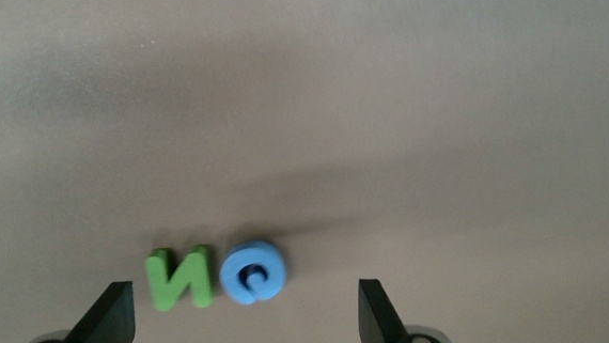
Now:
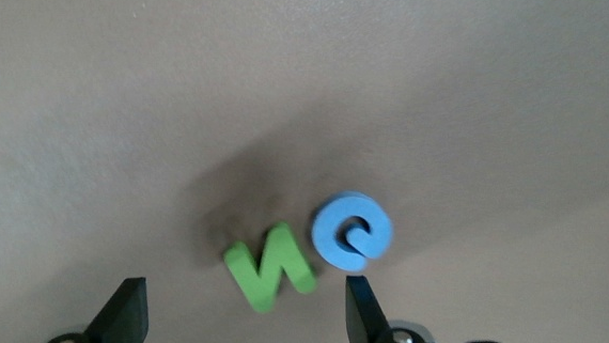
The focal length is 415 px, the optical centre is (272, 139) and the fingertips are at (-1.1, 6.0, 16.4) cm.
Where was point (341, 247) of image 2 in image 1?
[240, 285]
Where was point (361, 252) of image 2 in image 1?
[254, 293]
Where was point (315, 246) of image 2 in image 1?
[220, 276]
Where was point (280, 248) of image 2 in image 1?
[192, 269]
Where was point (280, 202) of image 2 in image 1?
[206, 230]
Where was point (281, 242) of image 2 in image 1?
[194, 263]
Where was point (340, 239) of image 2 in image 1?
[240, 279]
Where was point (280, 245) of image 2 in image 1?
[193, 266]
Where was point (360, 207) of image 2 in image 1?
[264, 259]
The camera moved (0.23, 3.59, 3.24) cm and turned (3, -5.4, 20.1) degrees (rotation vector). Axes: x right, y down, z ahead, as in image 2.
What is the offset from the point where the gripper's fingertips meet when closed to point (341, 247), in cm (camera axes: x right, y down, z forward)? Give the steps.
In image 1: (240, 285)
Lens distortion: small
Without the rotation = (240, 285) rotated by (-3, 5.4, -20.1) degrees = (335, 305)
Disparity in y = 305 - 247 = 58 px
Pixels from centre = 305 - 139 = 166 px
Depth = (focal length * move down - pixels from centre * move ahead) / disparity = (415 * 3.59 - 166 * 3.24) / 58 = (1489.85 - 537.84) / 58 = 952.01 / 58 = 16.4 cm
Right of the camera = (x - centre x) * depth / focal length = (341 - 272) * 16.4 / 415 = 2.7 cm
Down from the camera = (y - centre y) * depth / focal length = (247 - 139) * 16.4 / 415 = 4.3 cm
Offset = (right, down, depth) - fingertips = (2.7, 4.3, 16.4) - (-1.1, 6.0, 16.4) = (3.8, -1.7, 0.0) cm
Between the fingers? maybe
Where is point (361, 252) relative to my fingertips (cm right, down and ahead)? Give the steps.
In image 1: (254, 293)
Lens distortion: small
Without the rotation = (254, 293) rotated by (-3, 5.4, -20.1) degrees = (352, 309)
Disparity in y = 309 - 252 = 57 px
Pixels from centre = 309 - 139 = 170 px
Depth = (focal length * move down - pixels from centre * move ahead) / disparity = (415 * 3.59 - 170 * 3.24) / 57 = (1489.85 - 550.8) / 57 = 939.05 / 57 = 16.5 cm
Right of the camera = (x - centre x) * depth / focal length = (361 - 272) * 16.5 / 415 = 3.5 cm
Down from the camera = (y - centre y) * depth / focal length = (252 - 139) * 16.5 / 415 = 4.5 cm
Offset = (right, down, depth) - fingertips = (3.5, 4.5, 16.5) - (-1.1, 6.0, 16.4) = (4.6, -1.5, 0.1) cm
Between the fingers? maybe
